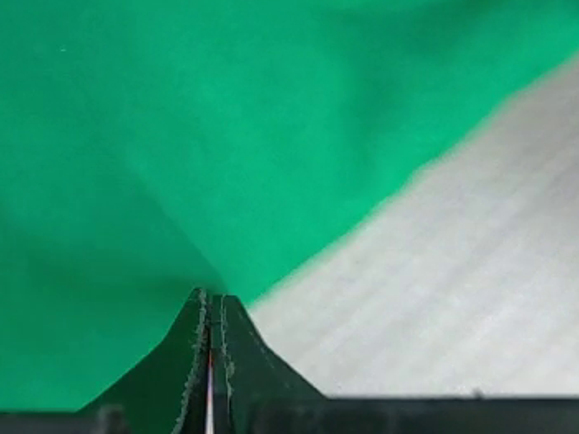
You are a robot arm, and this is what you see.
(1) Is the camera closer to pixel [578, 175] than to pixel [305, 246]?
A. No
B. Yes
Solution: A
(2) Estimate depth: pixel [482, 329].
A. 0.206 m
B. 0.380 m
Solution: A
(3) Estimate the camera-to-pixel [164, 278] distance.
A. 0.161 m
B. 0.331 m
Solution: A
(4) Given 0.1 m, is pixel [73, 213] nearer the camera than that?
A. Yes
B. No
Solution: B
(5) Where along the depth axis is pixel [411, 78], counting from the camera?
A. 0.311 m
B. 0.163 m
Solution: B
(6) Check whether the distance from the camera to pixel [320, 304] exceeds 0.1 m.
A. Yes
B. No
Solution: A
